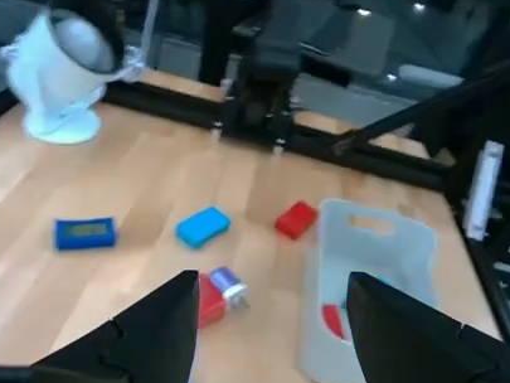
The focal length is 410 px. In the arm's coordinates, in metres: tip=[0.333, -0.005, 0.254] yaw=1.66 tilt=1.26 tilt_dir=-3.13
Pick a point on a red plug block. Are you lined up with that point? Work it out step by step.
Red plug block: at (294, 223)
Where the gripper would land if it went straight down: below the picture
Offset right in the picture: about 0.125 m
Offset up in the picture: about 0.343 m
Picture right, in the arm's axes = (cos(yaw), sin(yaw)) = (cos(1.66), sin(1.66)) = (-0.089, 0.996)
Picture up, in the arm's axes = (-sin(yaw), cos(yaw)) = (-0.996, -0.089)
Move = offset right * picture right + offset up * picture up = 0.125 * (-0.089, 0.996) + 0.343 * (-0.996, -0.089) = (-0.353, 0.094) m
Target = tip + move = (0.333, -0.005) + (-0.353, 0.094) = (-0.020, 0.089) m
Distance to move = sqrt((-0.353)^2 + 0.094^2) = 0.365 m
Lined up (within 0.02 m)? 0.365 >= 0.02, so no
